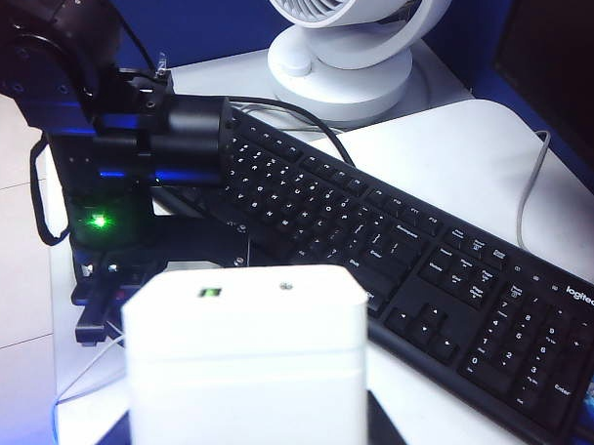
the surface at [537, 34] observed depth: 32.8 cm.
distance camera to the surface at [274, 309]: 8.0 cm.
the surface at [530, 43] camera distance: 33.6 cm.
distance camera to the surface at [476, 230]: 40.7 cm.
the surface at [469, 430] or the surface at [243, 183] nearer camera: The surface at [469, 430].
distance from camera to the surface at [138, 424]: 7.9 cm.
